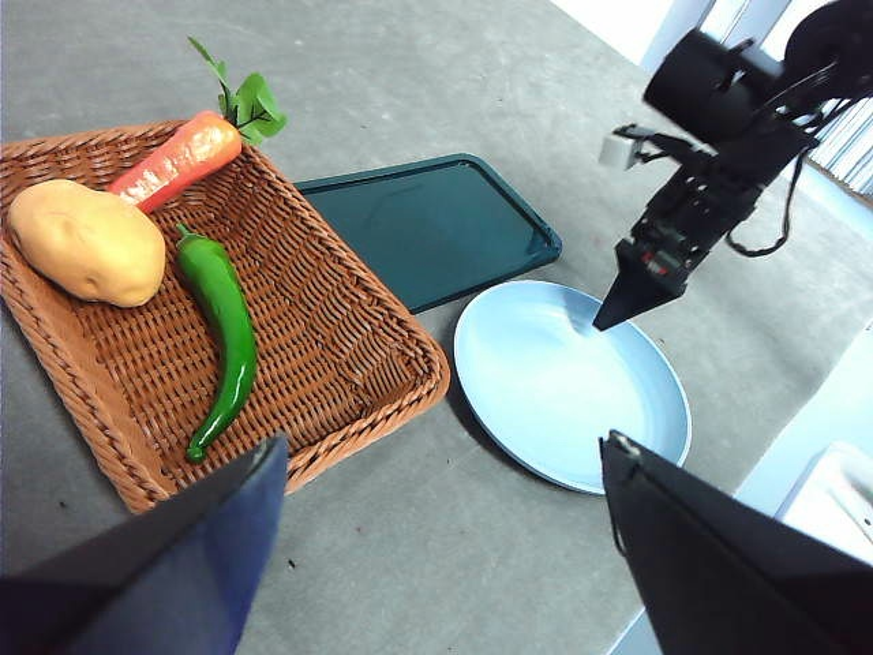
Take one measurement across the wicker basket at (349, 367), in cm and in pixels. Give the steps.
True span ~ 19.9 cm
Opposite edges: (50, 376), (318, 216)
Span in pixels = sqrt((318 - 50)**2 + (376 - 216)**2) = 312 px
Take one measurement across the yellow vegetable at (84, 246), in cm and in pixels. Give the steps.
True span ~ 6.3 cm
Opposite edges: (60, 284), (117, 196)
Span in pixels = sqrt((117 - 60)**2 + (284 - 196)**2) = 105 px
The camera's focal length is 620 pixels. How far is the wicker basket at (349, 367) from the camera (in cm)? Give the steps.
Distance from the camera = focal length * true span / span in pixels = 620 * 19.9 / 312 = 39.5 cm
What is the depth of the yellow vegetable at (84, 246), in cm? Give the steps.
Distance from the camera = focal length * true span / span in pixels = 620 * 6.3 / 105 = 37.2 cm
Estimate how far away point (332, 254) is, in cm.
43.0
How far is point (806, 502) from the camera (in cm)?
49.8
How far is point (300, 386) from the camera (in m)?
0.413
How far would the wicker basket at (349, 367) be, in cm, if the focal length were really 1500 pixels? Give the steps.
Distance from the camera = focal length * true span / span in pixels = 1500 * 19.9 / 312 = 95.7 cm
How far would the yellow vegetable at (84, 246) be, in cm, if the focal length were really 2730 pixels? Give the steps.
Distance from the camera = focal length * true span / span in pixels = 2730 * 6.3 / 105 = 163.8 cm
